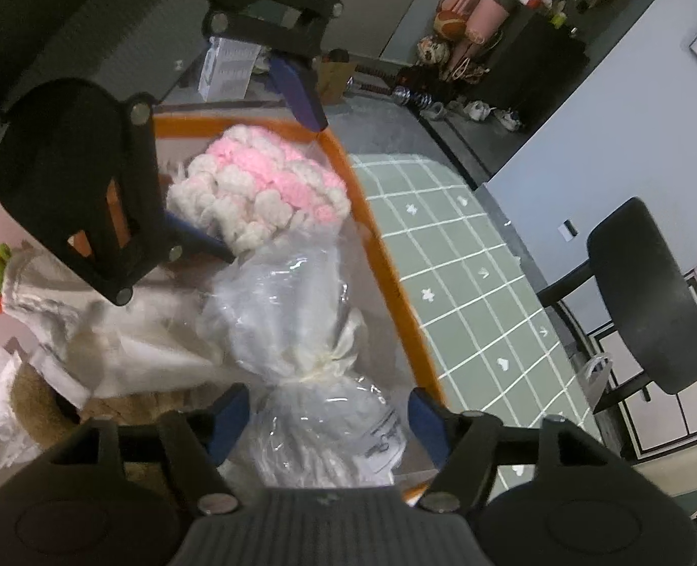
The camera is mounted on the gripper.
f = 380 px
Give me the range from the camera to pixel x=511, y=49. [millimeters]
~1994 mm
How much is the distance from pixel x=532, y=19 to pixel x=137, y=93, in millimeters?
~2683 mm
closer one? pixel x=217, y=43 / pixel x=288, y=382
Pixel x=288, y=382
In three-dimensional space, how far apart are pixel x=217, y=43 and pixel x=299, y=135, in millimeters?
~1370 mm
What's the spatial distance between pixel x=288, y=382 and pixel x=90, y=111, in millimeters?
~104 mm
